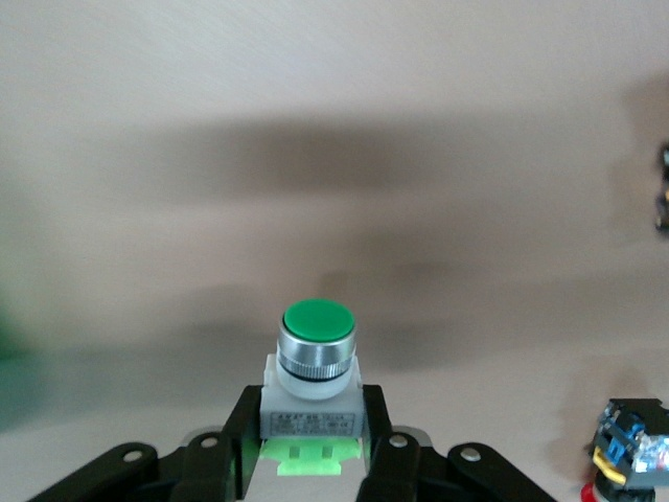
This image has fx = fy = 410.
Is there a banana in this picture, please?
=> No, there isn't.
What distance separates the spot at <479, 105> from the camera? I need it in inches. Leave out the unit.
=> 6.6
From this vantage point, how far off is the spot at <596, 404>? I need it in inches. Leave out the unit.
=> 9.5
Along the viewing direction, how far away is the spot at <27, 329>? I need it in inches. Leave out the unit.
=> 7.2
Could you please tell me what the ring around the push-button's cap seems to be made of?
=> It seems to be made of shiny, silver-coloured metal.
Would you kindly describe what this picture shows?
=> A black gripper is at the bottom of the view with a green-capped push-button on a white base between its fingers, above a pale, blurry surface with shadows and part of a small device with blue, yellow and red parts at the lower right.
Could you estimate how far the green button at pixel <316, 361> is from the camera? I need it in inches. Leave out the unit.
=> 5.2
